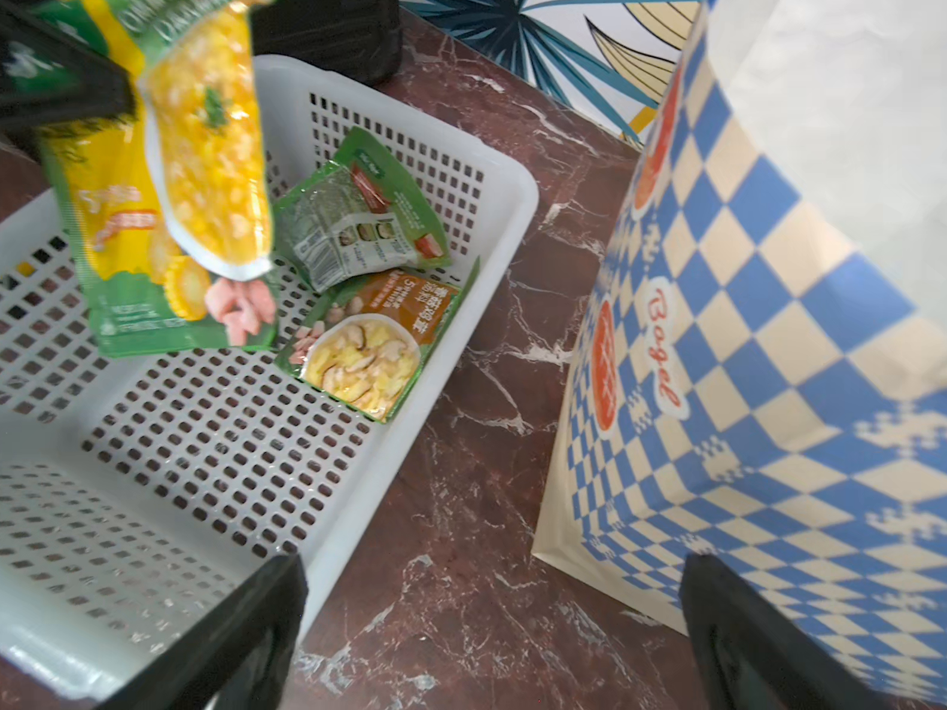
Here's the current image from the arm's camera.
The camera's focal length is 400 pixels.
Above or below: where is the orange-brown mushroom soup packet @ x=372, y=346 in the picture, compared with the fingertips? Above
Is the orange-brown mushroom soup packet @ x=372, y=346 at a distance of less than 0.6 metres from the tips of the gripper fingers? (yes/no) Yes
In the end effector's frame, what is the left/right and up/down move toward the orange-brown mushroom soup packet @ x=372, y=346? 0.094 metres to the left / 0.053 metres down
